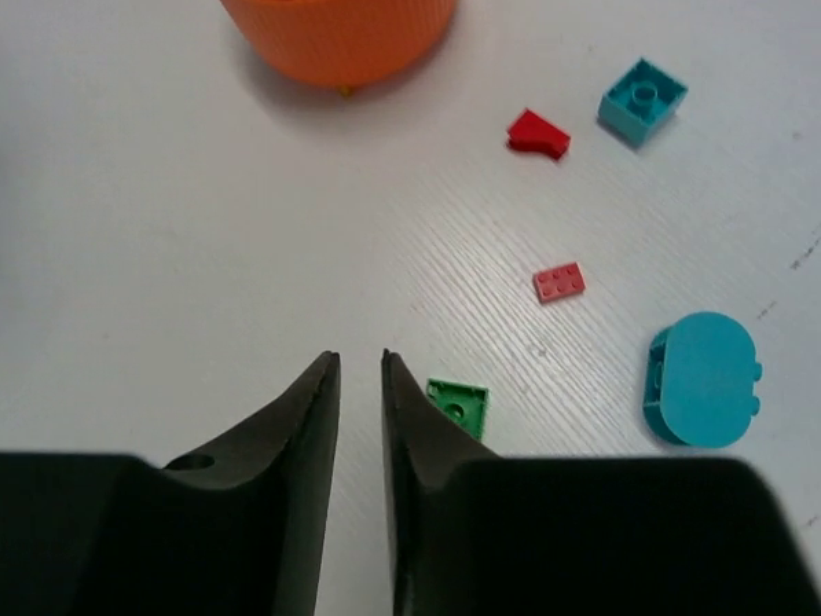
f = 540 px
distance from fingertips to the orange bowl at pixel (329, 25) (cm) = 20.7
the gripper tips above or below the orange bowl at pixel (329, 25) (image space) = below
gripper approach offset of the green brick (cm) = 5.8
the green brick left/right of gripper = right
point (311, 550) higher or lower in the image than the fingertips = lower
